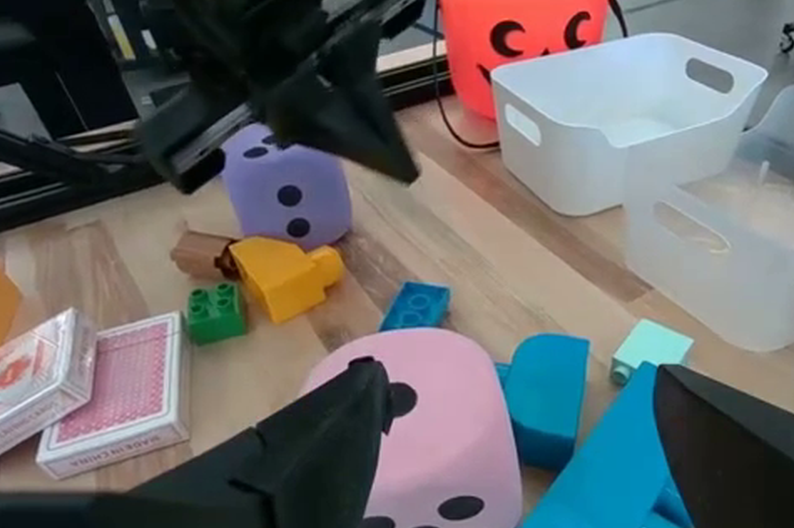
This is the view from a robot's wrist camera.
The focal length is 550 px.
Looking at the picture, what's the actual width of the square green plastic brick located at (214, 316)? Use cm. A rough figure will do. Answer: around 3 cm
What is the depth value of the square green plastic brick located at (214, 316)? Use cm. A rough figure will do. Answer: around 34 cm
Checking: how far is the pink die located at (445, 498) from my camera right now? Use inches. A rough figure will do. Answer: around 8 in
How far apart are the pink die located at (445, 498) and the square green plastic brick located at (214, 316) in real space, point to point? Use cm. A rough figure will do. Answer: around 22 cm
